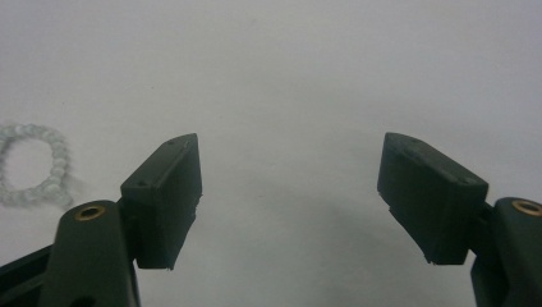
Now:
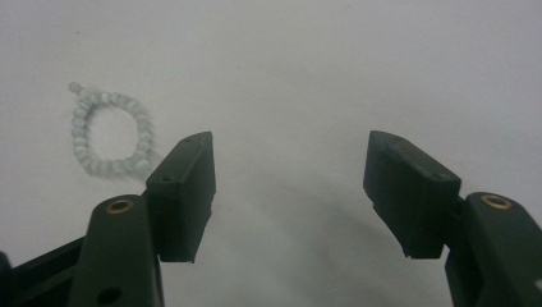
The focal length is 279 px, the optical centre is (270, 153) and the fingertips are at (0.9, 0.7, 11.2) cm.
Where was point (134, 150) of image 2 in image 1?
[48, 176]
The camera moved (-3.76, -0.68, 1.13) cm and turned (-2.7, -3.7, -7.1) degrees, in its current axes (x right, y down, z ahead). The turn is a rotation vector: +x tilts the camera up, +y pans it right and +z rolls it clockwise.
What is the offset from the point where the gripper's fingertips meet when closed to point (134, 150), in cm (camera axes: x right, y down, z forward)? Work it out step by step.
In image 1: (48, 176)
Lens distortion: small
Without the rotation = (48, 176) rotated by (2.7, 3.7, 7.1) degrees = (76, 137)
Disparity in x = 76 - 134 = -58 px
Pixels from centre = 76 - 270 = -194 px
Depth = (focal length * move right - pixels from centre * move ahead) / disparity = (279 * (-3.76) - (-194) * 1.13) / (-58) = (-1049.04 - (-219.22)) / (-58) = -829.82 / (-58) = 14.3 cm
Right of the camera = (x - centre x) * depth / focal length = (134 - 270) * 14.3 / 279 = -7.0 cm
Down from the camera = (y - centre y) * depth / focal length = (150 - 153) * 14.3 / 279 = -0.2 cm
From the fingertips = (right, down, depth) - fingertips = (-7.0, -0.2, 14.3) - (0.9, 0.7, 11.2) = (-7.9, -0.9, 3.1) cm
Between the fingers? no
